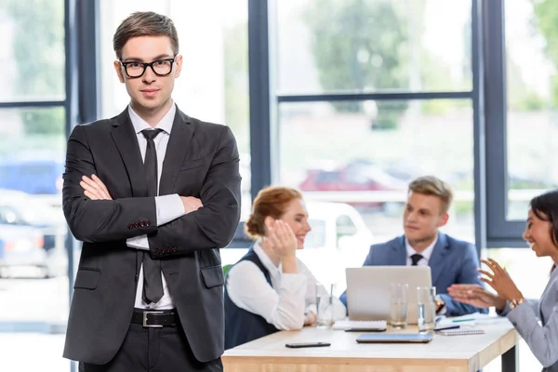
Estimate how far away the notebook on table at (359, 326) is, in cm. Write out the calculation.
Endpoints: (332, 325), (387, 325)
Actual size ≈ 24.1 cm
Size in the image = 387 - 332 = 55 px
Focal length ≈ 1360 px
Distance from the camera = focal length × actual size / size in the image = 1360 × 24.1 / 55 = 595.9 cm
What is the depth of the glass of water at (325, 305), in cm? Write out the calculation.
Endpoints: (322, 285), (323, 327)
Actual size ≈ 19.1 cm
Size in the image = √((323 - 322)² + (327 - 285)²) = 42 px
Distance from the camera = focal length × actual size / size in the image = 1360 × 19.1 / 42 = 618.5 cm
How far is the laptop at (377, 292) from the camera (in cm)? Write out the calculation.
Endpoints: (347, 285), (431, 285)
Actual size ≈ 38.3 cm
Size in the image = 431 - 347 = 84 px
Distance from the camera = focal length × actual size / size in the image = 1360 × 38.3 / 84 = 620.1 cm
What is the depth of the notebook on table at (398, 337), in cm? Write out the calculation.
Endpoints: (356, 338), (432, 337)
Actual size ≈ 30.0 cm
Size in the image = √((432 - 356)² + (338 - 337)²) = 76 px
Distance from the camera = focal length × actual size / size in the image = 1360 × 30.0 / 76 = 536.8 cm
